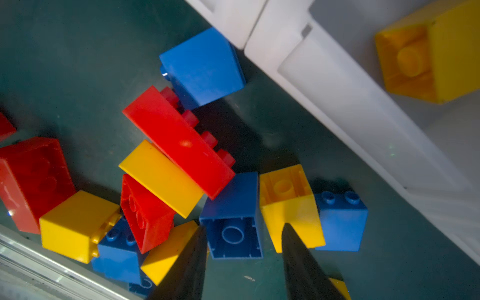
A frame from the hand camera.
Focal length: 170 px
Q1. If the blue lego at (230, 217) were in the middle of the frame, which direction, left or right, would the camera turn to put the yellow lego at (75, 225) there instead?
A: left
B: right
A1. A

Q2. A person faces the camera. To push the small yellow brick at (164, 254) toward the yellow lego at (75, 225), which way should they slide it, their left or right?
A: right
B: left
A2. A

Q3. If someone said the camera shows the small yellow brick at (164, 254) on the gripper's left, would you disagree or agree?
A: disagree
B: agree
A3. B

